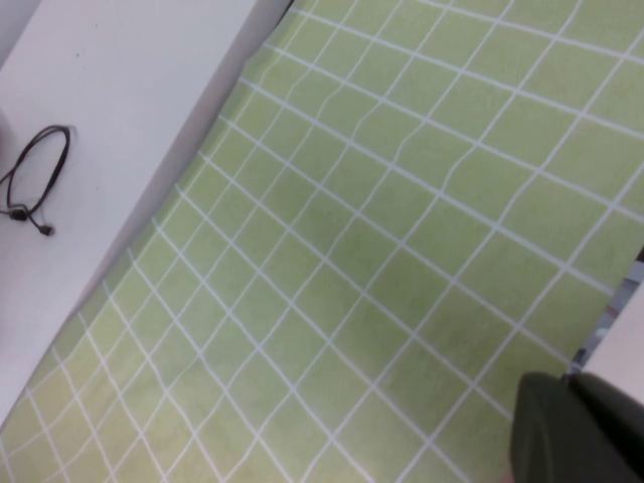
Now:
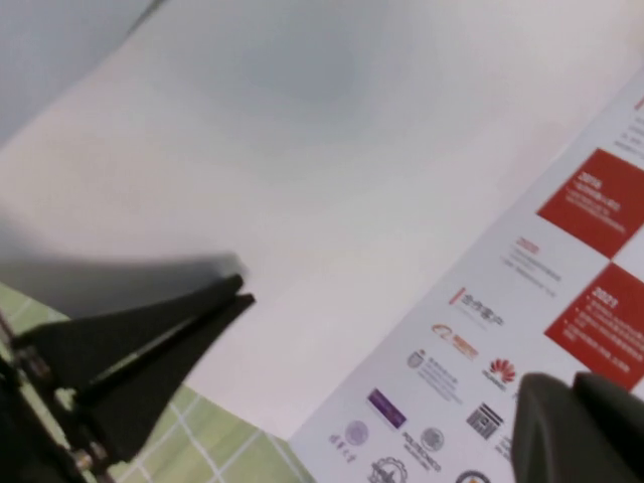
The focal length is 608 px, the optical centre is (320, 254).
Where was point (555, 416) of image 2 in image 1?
on the gripper
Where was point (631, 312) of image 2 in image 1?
out of view
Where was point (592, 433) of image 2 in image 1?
on the gripper
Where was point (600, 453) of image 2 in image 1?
on the gripper
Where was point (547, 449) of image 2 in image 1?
on the gripper
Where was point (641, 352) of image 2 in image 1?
out of view
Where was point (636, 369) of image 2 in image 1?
out of view
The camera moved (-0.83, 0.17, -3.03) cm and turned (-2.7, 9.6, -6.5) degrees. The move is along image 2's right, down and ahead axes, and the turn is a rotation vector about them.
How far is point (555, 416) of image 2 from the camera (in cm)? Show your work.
In image 1: it moves with the camera, so can't triangulate
Estimated depth ≈ 9.8 cm
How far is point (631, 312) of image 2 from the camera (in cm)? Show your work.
In image 1: out of view, so can't triangulate
Estimated depth ≈ 30.1 cm
